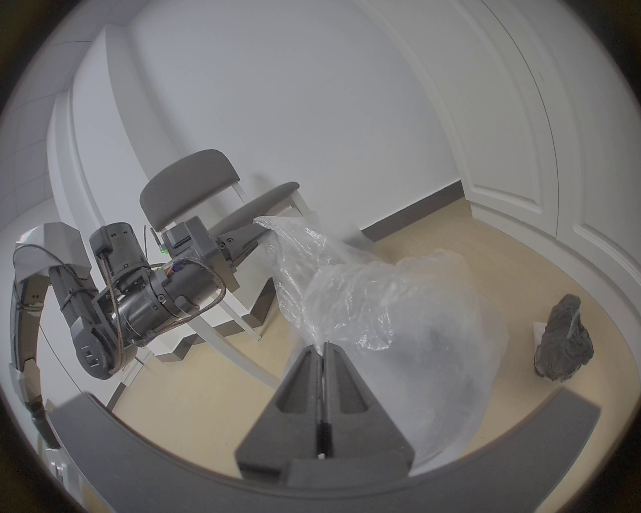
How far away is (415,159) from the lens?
26.15 inches

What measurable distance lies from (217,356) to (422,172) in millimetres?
1385

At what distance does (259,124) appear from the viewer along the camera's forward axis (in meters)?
0.638

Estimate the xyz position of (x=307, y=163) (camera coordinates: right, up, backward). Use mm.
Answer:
(-57, 423, -716)

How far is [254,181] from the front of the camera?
30.07 inches

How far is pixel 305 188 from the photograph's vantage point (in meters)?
0.769

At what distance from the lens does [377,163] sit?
27.31 inches

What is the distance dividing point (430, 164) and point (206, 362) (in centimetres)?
154.1

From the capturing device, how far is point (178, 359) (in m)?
0.918

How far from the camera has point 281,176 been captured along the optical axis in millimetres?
748

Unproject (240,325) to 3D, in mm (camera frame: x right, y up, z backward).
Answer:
(-332, -283, -653)

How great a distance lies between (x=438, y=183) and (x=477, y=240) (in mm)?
384

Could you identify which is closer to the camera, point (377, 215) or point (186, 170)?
point (186, 170)

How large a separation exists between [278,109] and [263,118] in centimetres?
7.6

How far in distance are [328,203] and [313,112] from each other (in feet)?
1.389

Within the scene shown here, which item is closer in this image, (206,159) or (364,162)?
(206,159)

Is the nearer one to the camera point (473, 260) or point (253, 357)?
point (473, 260)

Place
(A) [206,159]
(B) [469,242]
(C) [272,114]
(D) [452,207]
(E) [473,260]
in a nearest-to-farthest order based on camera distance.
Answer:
1. (E) [473,260]
2. (B) [469,242]
3. (A) [206,159]
4. (C) [272,114]
5. (D) [452,207]

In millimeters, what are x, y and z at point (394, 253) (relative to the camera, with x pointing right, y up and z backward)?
(316, 14, -693)

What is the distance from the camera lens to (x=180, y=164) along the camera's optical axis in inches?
19.84

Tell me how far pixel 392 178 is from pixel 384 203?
0.405 ft

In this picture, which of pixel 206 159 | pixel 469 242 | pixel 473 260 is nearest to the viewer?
pixel 473 260

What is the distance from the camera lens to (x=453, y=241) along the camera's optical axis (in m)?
0.535
